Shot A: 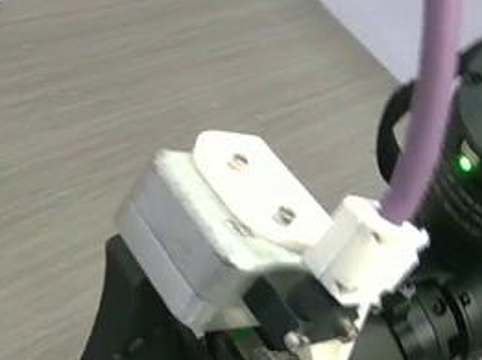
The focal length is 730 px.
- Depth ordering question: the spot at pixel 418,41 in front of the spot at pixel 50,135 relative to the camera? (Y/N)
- N
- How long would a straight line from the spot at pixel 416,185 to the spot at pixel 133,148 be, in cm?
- 47.4 cm
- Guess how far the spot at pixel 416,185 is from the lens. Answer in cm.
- 15.8 cm
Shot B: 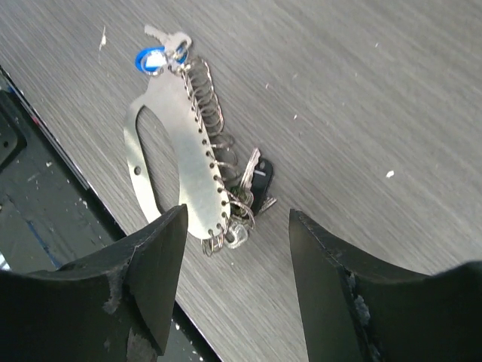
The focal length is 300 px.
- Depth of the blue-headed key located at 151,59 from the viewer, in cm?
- 25.8 cm
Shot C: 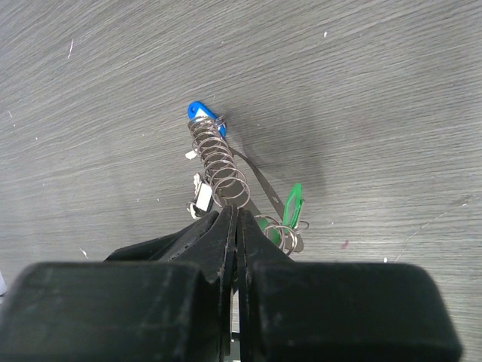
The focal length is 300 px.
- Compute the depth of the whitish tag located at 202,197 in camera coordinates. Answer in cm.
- 31.8 cm
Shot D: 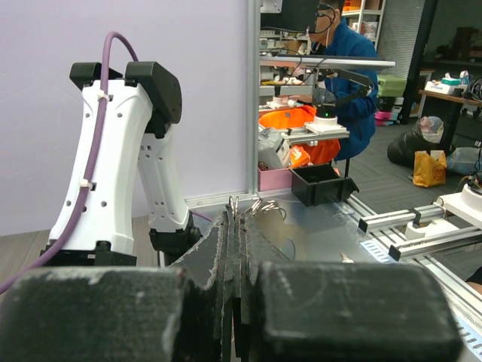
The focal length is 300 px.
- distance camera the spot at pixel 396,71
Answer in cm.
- 435.9 cm
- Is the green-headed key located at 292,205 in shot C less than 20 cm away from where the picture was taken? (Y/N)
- N
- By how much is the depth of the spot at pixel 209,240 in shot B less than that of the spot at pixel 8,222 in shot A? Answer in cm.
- 27.5 cm
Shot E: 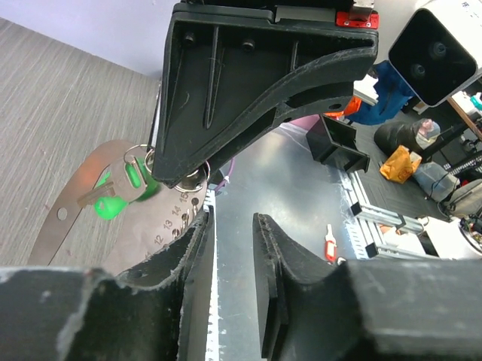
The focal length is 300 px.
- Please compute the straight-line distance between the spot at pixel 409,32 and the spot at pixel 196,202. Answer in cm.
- 13.9 cm
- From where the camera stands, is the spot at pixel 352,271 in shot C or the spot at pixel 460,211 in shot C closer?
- The spot at pixel 352,271 in shot C
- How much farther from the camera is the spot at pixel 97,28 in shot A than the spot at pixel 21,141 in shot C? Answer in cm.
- 24.5 cm
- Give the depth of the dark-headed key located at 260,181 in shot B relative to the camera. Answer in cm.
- 22.4 cm
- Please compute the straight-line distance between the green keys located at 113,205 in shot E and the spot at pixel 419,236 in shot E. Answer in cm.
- 87.9 cm
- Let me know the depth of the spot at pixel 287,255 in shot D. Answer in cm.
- 66.9 cm
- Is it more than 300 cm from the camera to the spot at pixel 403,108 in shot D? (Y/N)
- Y
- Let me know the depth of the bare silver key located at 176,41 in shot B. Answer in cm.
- 25.5 cm
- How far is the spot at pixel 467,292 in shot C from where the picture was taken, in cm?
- 22.6 cm
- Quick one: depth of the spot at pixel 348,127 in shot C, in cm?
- 23.6 cm
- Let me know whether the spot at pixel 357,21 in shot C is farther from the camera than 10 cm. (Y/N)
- Y
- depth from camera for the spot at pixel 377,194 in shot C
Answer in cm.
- 23.9 cm
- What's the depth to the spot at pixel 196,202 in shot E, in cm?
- 15.5 cm
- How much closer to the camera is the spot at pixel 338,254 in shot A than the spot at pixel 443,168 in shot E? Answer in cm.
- 309.3 cm
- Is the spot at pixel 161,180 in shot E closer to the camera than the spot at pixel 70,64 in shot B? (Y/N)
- Y
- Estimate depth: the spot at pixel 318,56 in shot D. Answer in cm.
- 85.8 cm
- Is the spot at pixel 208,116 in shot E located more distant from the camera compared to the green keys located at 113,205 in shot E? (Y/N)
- N
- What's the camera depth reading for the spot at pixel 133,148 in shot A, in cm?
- 61.4 cm
